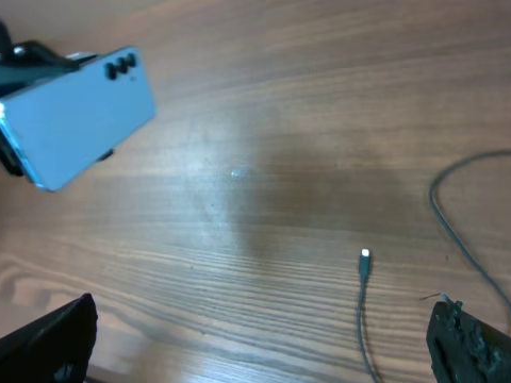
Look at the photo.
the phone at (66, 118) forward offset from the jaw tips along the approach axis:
17.8 cm
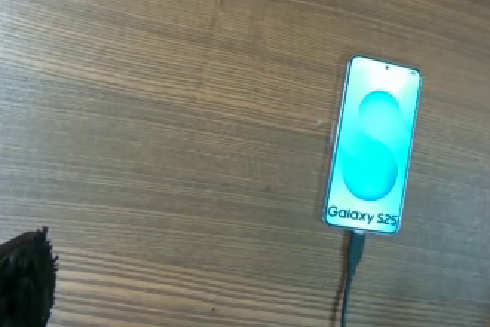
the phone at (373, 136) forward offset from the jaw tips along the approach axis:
28.5 cm
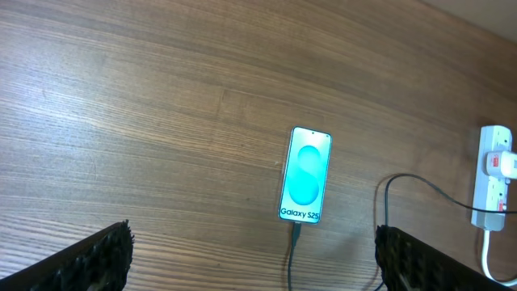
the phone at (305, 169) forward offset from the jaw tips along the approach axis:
28.7 cm
